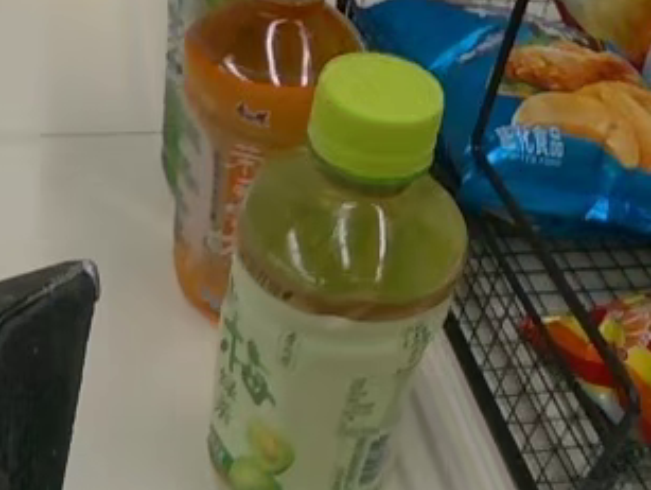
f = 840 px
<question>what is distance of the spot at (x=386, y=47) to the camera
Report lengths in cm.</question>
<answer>Close to 40.5 cm.</answer>
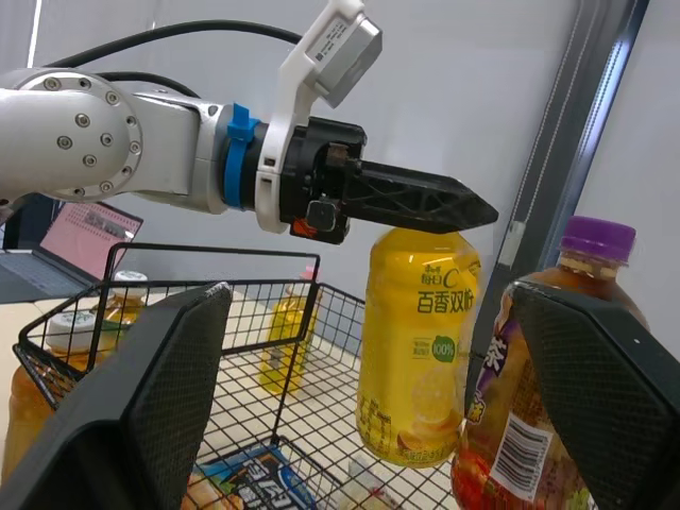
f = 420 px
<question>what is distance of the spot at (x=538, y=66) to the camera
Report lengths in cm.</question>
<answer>Close to 67.8 cm.</answer>
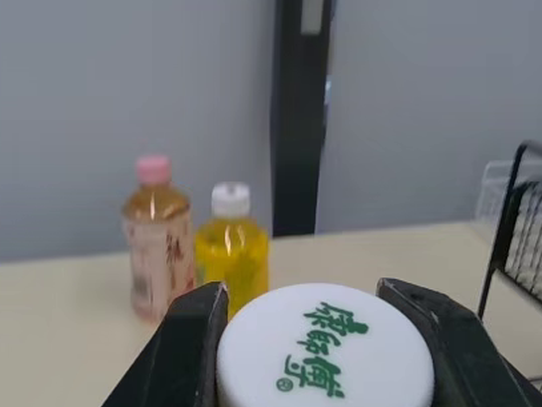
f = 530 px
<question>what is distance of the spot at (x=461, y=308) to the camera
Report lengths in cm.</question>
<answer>Close to 8.0 cm.</answer>
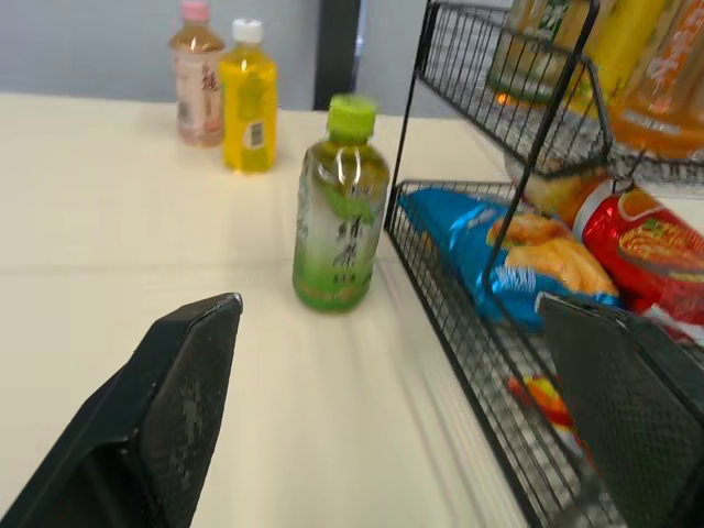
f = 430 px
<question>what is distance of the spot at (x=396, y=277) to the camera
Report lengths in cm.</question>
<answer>Close to 38.3 cm.</answer>
